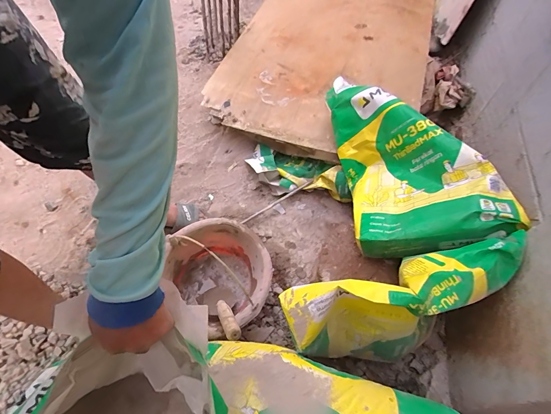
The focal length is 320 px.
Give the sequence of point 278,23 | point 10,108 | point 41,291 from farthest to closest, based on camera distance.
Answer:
point 278,23
point 41,291
point 10,108

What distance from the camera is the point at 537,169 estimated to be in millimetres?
875

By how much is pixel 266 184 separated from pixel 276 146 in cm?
16.1

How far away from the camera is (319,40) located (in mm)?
1482

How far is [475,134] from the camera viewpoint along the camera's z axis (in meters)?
1.24

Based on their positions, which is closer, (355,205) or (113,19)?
(113,19)

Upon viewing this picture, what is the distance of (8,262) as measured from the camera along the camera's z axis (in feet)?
1.93

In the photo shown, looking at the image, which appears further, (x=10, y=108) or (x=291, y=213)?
(x=291, y=213)

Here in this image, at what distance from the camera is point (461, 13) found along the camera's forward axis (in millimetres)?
1529

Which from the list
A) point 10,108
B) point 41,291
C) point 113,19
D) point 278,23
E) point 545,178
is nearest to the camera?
point 113,19

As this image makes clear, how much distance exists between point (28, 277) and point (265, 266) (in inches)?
20.41

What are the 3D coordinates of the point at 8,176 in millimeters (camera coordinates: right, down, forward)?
(-860, -98, 959)

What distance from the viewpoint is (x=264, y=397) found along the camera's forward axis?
535mm

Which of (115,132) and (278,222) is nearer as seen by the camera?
(115,132)

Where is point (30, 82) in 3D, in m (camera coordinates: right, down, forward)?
(-0.370, -0.186, 0.451)

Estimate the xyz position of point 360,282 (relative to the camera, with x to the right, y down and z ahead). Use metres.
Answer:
(0.160, 0.144, 0.626)

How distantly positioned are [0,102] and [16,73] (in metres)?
0.05

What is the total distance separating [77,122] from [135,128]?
0.41 m

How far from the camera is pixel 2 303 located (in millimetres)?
561

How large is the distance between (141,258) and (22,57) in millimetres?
377

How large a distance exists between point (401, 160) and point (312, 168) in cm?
31.6

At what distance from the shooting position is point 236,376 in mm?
560

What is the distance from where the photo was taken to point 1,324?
2.460 ft
